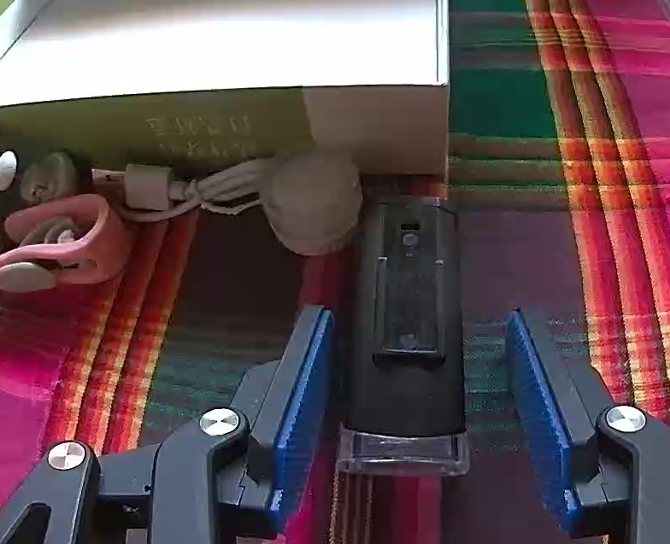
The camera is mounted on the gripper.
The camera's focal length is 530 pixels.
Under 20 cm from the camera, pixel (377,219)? yep
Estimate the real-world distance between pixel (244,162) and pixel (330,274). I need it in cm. Measured point to point, pixel (244,162) and pixel (330,274) are 4.1 cm apart.
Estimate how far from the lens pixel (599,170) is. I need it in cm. Pixel (599,170) has a depth from the camera of 14.6 cm.
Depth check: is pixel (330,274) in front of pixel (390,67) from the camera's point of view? yep
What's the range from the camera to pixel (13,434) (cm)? Along the camera's viewing axis, pixel (13,434) is 13.0 cm out.
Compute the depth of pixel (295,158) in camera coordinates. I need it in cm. Pixel (295,158) is at a depth of 14.7 cm.
